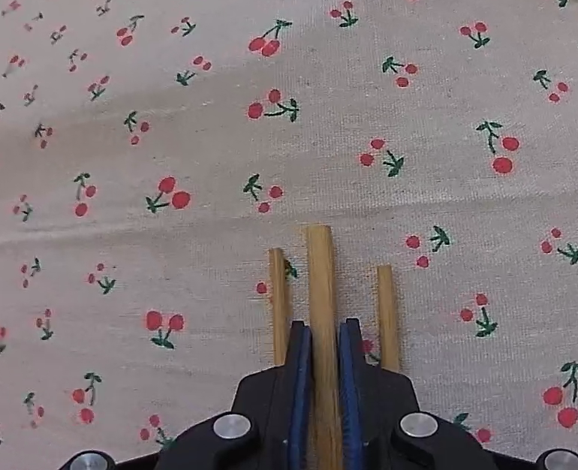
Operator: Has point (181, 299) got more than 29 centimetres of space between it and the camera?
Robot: nope
